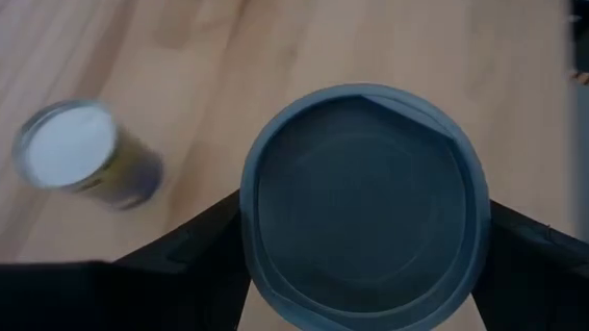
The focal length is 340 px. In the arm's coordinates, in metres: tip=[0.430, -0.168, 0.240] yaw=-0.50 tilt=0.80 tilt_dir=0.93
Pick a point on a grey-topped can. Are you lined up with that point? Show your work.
Grey-topped can: at (361, 201)
Spot straight below the gripper: (361, 205)
Gap right in the picture ≈ -0.002 m
Gap up in the picture ≈ -0.002 m
Picture right, in the arm's axes = (cos(yaw), sin(yaw)) = (cos(-0.50), sin(-0.50)) = (0.878, -0.479)
Picture up, in the arm's axes = (-sin(yaw), cos(yaw)) = (0.479, 0.878)
Move = gap right · picture right + gap up · picture up = -0.002 · (0.878, -0.479) + (-0.002) · (0.479, 0.878) = (-0.003, -0.001) m
Goal = tip + move = (0.430, -0.168) + (-0.003, -0.001) = (0.427, -0.169) m
Distance to move = √((-0.003)² + (-0.001)²) = 0.003 m
Lined up (within 0.02 m)? 0.003 < 0.02, so yes
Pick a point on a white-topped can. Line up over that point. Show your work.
White-topped can: at (72, 149)
Spot straight below the gripper: (361, 205)
Gap right in the picture ≈ -0.183 m
Gap up in the picture ≈ 0.074 m
Picture right, in the arm's axes = (cos(yaw), sin(yaw)) = (cos(-0.50), sin(-0.50)) = (0.878, -0.479)
Picture up, in the arm's axes = (-sin(yaw), cos(yaw)) = (0.479, 0.878)
Move = gap right · picture right + gap up · picture up = -0.183 · (0.878, -0.479) + 0.074 · (0.479, 0.878) = (-0.125, 0.153) m
Goal = tip + move = (0.430, -0.168) + (-0.125, 0.153) = (0.305, -0.015) m
Distance to move = √((-0.125)² + 0.153²) = 0.198 m
Lined up before moving (within 0.02 m)? 0.198 ≥ 0.02, so no
